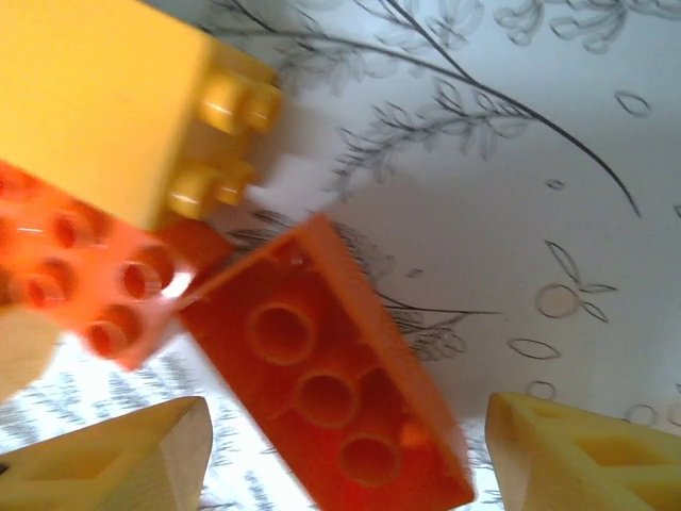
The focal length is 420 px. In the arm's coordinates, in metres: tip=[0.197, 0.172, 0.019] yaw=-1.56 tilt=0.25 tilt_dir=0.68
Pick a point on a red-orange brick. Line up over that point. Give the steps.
Red-orange brick: at (331, 395)
Where the gripper would land: (348, 413)
Offset right in the picture ≈ -0.003 m
Offset up in the picture ≈ 0.008 m
Picture right, in the arm's axes = (cos(yaw), sin(yaw)) = (cos(-1.56), sin(-1.56)) = (0.011, -1.000)
Picture up, in the arm's axes = (-sin(yaw), cos(yaw)) = (1.000, 0.011)
Move = offset right × picture right + offset up × picture up = -0.003 × (0.011, -1.000) + 0.008 × (1.000, 0.011) = (0.008, 0.003) m
New position = tip + move = (0.197, 0.172) + (0.008, 0.003) = (0.205, 0.175) m
Distance to move = √(0.008² + 0.003²) = 0.009 m
Lined up to begin with (within 0.02 m)? 0.009 < 0.02, so yes
